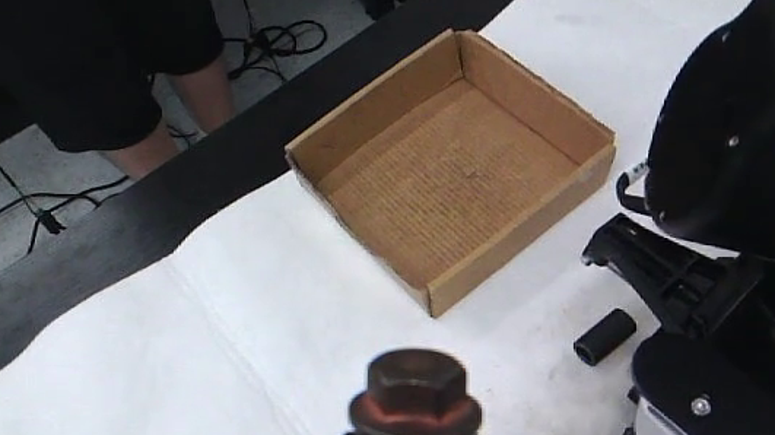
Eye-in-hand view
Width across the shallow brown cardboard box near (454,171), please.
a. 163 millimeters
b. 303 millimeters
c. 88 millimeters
a. 163 millimeters
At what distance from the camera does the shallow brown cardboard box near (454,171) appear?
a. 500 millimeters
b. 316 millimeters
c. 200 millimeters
a. 500 millimeters
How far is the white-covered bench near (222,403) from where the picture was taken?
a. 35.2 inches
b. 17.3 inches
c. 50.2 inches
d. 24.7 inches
b. 17.3 inches
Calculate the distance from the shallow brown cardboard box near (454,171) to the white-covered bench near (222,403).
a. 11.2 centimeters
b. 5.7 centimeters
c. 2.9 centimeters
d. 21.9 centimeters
d. 21.9 centimeters
